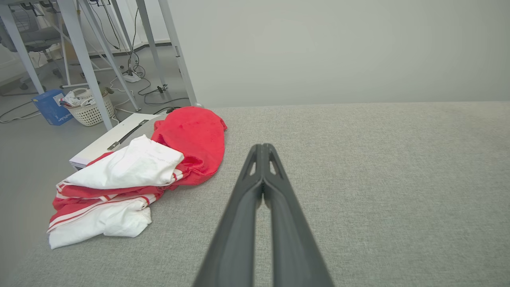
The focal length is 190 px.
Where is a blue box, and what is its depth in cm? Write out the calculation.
Pixel: (57, 114)
Edge pixels: (45, 92), (61, 124)
Span in pixels = sqrt((61 - 45)^2 + (124 - 92)^2) = 36 px
Actual span: about 21.5 cm
Depth = focal length * actual span / span in pixels = 190 * 21.5 / 36 = 113.5 cm
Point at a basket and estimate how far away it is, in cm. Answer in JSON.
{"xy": [85, 114], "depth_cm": 113.3}
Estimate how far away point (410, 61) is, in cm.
54.4
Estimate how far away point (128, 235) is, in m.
0.226
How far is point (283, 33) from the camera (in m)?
0.555
